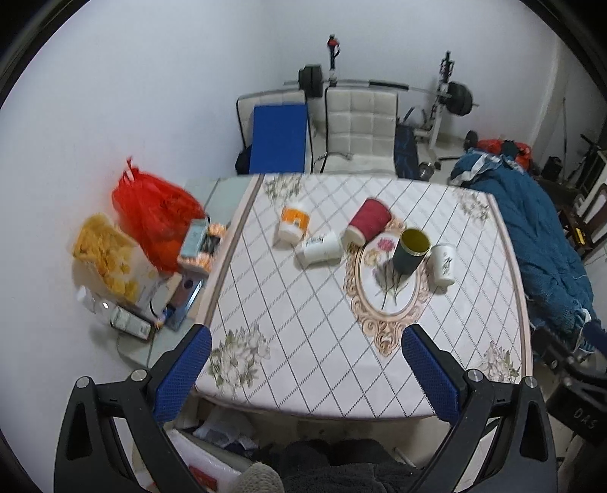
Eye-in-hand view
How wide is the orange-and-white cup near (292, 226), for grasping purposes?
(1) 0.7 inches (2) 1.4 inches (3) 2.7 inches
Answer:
(3) 2.7 inches
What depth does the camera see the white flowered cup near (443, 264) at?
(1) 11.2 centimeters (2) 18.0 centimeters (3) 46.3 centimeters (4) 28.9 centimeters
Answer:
(3) 46.3 centimeters
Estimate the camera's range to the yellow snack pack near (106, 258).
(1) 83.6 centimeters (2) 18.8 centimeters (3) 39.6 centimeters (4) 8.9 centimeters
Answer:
(3) 39.6 centimeters
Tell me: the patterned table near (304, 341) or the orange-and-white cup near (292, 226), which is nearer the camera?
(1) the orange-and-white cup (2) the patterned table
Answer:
(2) the patterned table
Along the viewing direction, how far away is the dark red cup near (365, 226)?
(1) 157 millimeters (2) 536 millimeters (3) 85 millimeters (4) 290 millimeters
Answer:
(2) 536 millimeters
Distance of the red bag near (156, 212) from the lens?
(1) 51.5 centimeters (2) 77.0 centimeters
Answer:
(1) 51.5 centimeters
